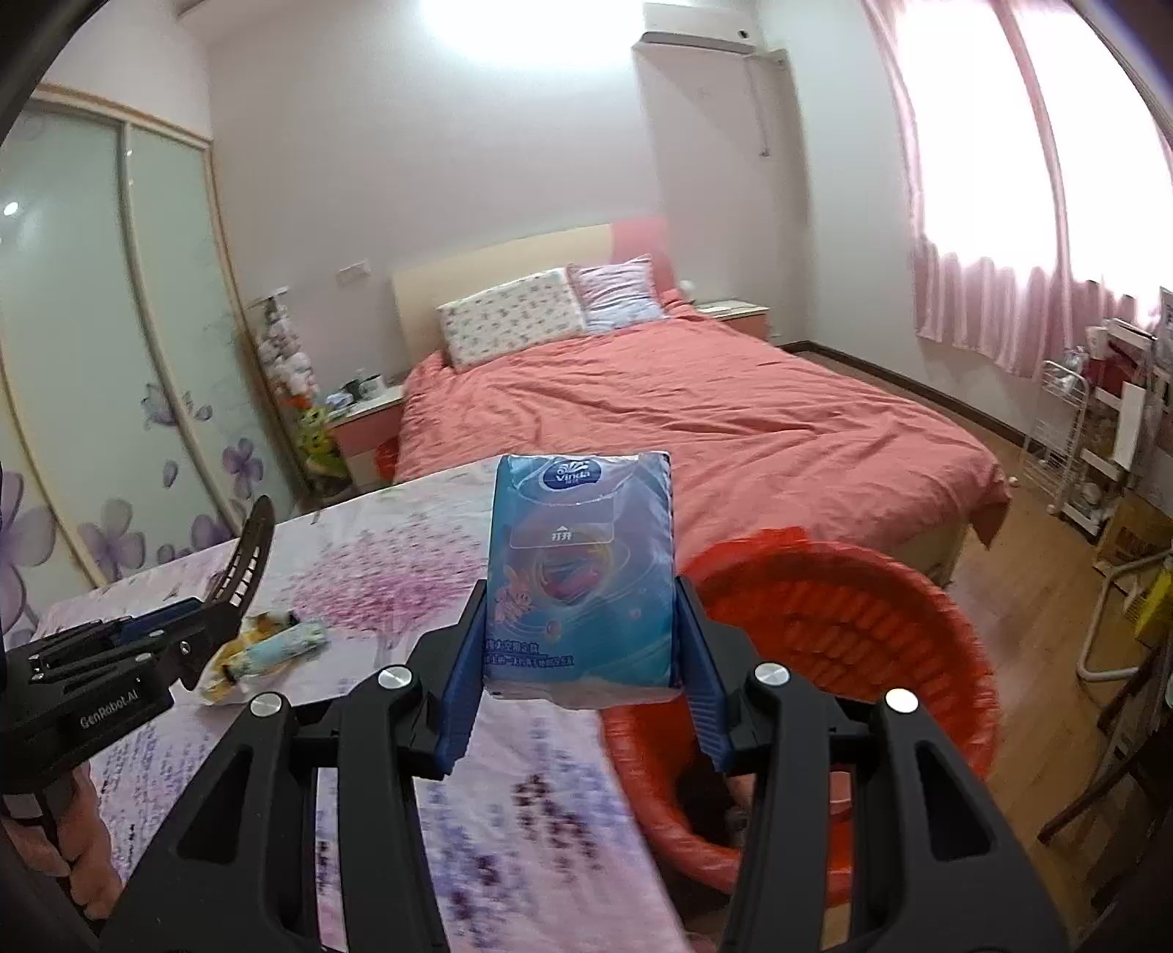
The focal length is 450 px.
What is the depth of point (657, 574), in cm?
10.5
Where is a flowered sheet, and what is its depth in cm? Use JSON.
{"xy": [539, 858], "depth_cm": 17.1}
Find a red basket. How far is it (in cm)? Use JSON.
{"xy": [841, 613], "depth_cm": 34.9}
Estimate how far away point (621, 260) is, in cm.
226.0
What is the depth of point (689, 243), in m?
2.417
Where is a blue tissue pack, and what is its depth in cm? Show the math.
Location: (580, 544)
Edge pixels: (488, 583), (674, 579)
Size in the image = √((674 − 488)² + (583 − 579)²) = 186 px
Real size ≈ 4.5 cm
Distance = focal length × real size / size in the image = 450 × 4.5 / 186 = 10.9 cm
